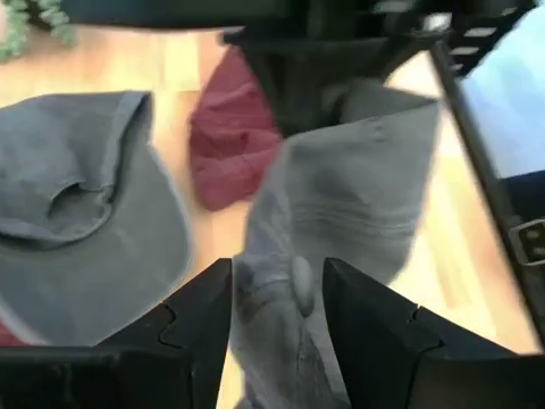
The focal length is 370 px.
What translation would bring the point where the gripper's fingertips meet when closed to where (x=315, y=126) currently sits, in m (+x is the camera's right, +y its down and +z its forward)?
(0.016, -0.053, 0.049)

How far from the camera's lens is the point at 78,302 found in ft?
0.940

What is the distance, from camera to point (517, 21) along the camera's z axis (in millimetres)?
659

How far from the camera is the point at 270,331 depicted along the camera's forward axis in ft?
0.353

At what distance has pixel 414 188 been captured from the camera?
14.1cm

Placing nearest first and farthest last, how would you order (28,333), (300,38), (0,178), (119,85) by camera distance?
(300,38) → (28,333) → (0,178) → (119,85)

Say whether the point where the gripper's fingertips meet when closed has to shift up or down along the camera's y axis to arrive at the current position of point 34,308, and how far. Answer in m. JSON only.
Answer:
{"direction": "down", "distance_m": 0.056}

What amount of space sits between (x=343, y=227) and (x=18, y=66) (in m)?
0.454

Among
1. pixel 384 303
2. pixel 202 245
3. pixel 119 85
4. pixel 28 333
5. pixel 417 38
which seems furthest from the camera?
pixel 119 85

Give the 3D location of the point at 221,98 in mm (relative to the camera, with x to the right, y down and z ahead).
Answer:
(-58, -120, 414)

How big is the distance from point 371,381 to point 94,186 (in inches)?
12.20

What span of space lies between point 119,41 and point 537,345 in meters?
0.590

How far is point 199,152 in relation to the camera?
40.3cm

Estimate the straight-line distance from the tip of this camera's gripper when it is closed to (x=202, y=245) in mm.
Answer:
273

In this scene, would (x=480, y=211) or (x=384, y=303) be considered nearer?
(x=384, y=303)

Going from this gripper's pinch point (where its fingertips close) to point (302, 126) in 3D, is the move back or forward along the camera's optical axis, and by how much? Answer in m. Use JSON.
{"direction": "forward", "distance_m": 0.052}

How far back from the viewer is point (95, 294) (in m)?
0.300

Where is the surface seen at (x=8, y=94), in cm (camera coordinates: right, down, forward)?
(-29.9, -12.4, 39.3)

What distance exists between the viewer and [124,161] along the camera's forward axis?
0.329 metres

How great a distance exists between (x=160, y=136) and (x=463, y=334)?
0.393 meters

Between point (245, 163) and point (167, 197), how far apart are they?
96 mm

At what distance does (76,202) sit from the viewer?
0.318 metres

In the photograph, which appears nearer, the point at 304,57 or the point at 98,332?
the point at 304,57

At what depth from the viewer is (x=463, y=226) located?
44.1cm

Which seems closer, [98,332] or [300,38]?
[300,38]

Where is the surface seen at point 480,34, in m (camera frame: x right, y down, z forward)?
(0.365, -0.298, 0.673)

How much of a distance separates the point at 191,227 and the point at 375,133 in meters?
0.238
